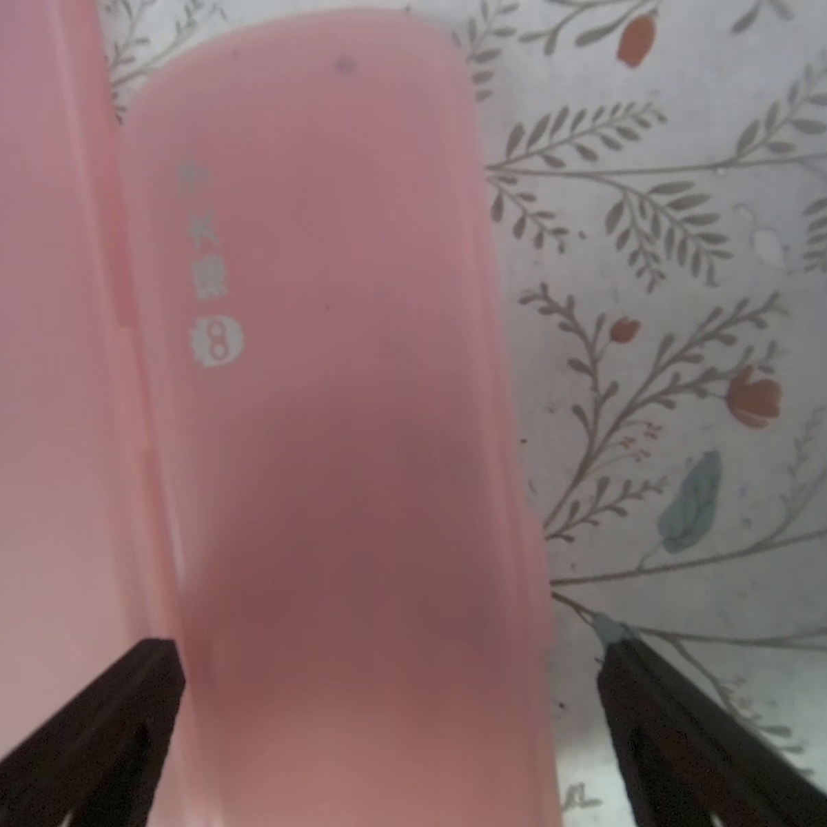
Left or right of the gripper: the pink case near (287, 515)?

Pretty sure it's left.

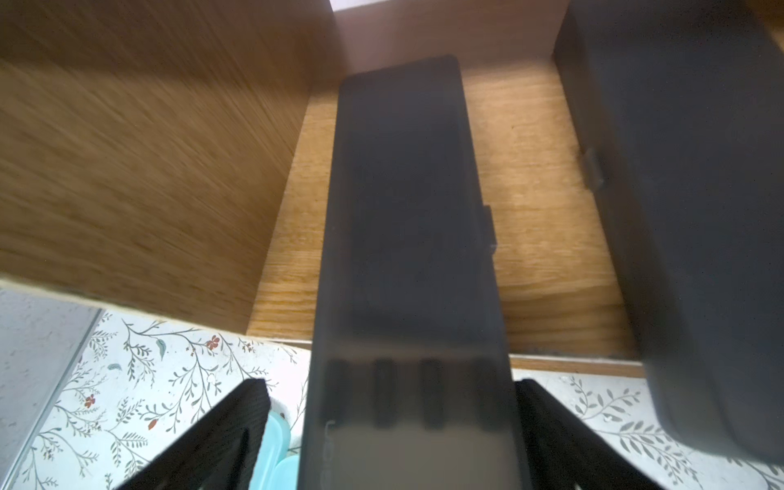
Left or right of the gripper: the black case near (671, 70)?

Pretty sure it's right.

